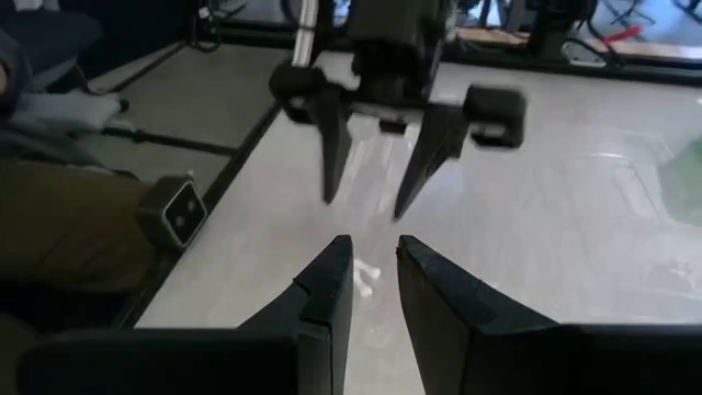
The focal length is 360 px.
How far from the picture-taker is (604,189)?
360 mm

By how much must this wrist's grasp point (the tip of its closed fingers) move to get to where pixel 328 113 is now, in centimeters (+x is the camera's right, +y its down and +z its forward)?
(-2.5, -7.7, 15.0)

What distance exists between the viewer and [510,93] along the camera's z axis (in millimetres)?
229

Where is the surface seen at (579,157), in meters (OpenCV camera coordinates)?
(0.261, -0.042, 0.400)

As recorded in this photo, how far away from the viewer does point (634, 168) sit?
38.6cm

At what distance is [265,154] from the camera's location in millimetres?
396

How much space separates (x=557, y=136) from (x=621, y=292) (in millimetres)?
218

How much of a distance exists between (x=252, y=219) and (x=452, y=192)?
0.637 feet

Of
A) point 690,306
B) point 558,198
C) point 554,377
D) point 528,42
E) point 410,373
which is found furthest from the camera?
point 528,42

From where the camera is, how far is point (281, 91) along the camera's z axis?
0.888 ft

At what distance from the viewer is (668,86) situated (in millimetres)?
534

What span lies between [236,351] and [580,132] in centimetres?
51.1

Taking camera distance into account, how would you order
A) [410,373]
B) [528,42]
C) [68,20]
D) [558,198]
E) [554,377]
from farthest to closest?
1. [68,20]
2. [528,42]
3. [558,198]
4. [410,373]
5. [554,377]

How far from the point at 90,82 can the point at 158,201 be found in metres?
2.454

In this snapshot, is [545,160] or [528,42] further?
[528,42]

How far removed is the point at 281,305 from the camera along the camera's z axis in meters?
0.065

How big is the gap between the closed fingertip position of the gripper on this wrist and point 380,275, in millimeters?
180

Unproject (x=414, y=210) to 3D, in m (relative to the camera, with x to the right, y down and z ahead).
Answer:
(0.061, 0.015, 0.336)

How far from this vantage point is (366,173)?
373 millimetres

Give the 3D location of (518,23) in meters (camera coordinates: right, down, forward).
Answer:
(0.283, -0.285, 0.590)

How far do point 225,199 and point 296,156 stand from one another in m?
0.092

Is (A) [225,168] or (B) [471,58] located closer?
(A) [225,168]

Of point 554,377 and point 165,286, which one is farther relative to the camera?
point 165,286

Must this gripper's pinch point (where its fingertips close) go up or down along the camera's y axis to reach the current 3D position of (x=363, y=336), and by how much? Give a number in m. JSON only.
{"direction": "down", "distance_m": 0.080}

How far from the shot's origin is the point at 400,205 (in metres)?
0.241

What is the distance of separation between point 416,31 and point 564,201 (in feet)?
0.801

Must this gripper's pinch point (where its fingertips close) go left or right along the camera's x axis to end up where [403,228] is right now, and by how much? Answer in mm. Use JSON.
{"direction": "right", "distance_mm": 38}
